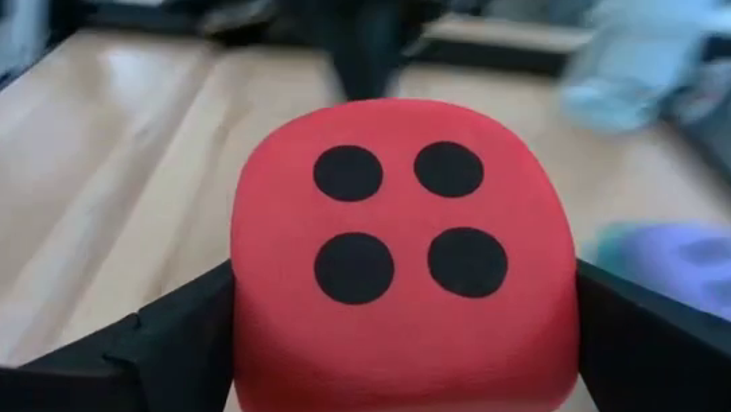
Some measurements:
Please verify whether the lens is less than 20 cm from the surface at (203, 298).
Yes.
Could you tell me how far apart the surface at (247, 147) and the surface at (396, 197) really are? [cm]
32.3
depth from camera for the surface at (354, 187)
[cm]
9.3
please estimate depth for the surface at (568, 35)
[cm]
63.6
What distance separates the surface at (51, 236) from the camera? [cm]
29.5
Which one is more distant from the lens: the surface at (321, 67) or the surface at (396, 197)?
surface at (321, 67)
